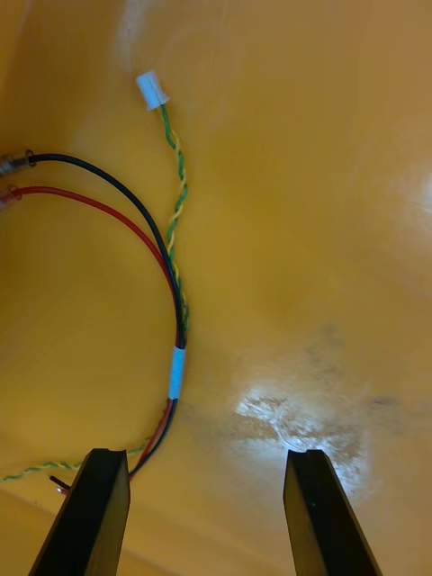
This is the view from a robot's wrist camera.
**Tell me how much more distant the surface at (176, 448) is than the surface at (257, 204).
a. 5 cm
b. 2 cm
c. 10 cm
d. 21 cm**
a

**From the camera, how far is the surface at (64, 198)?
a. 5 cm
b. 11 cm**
b

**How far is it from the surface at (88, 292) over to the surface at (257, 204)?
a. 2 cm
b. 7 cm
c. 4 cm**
b

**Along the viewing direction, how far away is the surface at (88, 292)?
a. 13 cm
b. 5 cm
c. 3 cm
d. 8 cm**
a

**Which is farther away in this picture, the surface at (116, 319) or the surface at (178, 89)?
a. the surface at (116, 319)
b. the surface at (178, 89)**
a

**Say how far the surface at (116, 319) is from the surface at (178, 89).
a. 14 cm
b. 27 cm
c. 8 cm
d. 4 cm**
c

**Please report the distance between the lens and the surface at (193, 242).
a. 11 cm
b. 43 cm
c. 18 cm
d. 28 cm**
a

